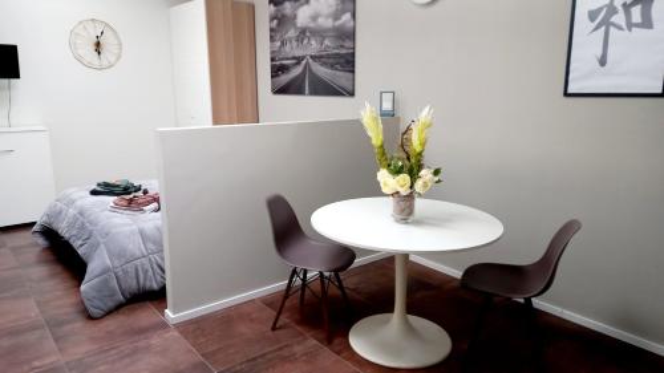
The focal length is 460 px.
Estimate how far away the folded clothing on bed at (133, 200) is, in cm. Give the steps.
Edge pixels: (112, 204), (159, 199)
Actual span ≈ 34.6 cm
Apparent span = √((159 − 112)² + (204 − 199)²) = 47 px
Distance = focal length × actual span / apparent span = 460 × 34.6 / 47 = 338.6 cm
